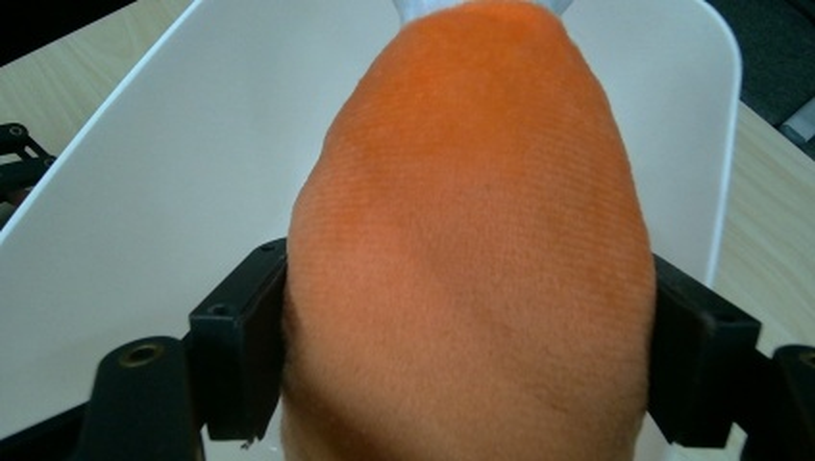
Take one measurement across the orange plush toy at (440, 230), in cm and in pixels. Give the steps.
Actual size ≈ 6.6 cm
Edge pixels: (289, 230), (646, 230)
Apparent size = 646 - 289 = 357 px
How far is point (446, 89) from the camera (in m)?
0.072
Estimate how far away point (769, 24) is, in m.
1.245
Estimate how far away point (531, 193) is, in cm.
6.7
